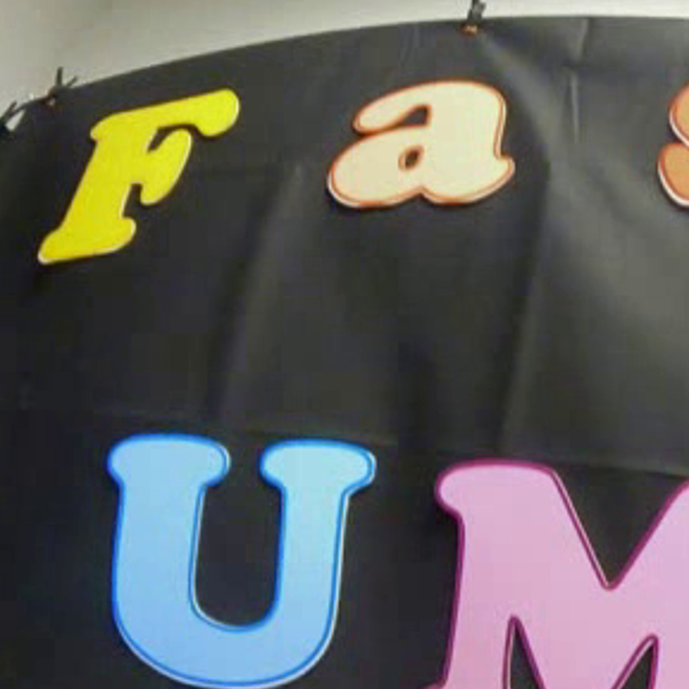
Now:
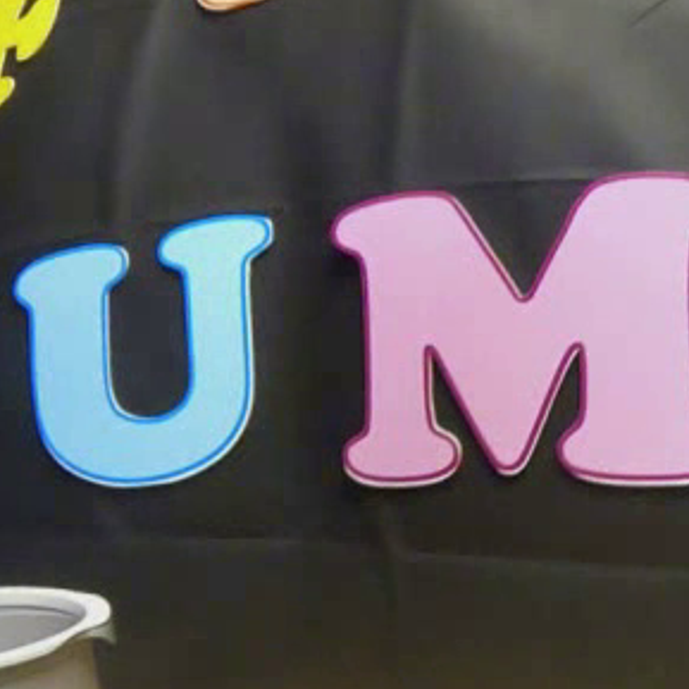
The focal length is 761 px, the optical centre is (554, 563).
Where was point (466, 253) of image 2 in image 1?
[560, 533]
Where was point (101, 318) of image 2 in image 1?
[194, 515]
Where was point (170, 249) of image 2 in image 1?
[272, 463]
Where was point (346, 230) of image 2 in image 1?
[450, 487]
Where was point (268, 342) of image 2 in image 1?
[357, 575]
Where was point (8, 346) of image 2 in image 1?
[93, 517]
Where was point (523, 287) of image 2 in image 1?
[609, 574]
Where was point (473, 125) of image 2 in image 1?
[581, 395]
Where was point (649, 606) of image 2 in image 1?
out of view
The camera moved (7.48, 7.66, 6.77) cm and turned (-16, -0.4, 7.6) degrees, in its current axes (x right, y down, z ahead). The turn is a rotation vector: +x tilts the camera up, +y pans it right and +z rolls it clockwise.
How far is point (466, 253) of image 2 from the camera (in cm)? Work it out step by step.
In image 1: (560, 533)
Lens distortion: too large to triangulate
Depth ≈ 64.6 cm
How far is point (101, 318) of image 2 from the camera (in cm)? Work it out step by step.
In image 1: (194, 515)
Lens distortion: too large to triangulate
Depth ≈ 67.5 cm
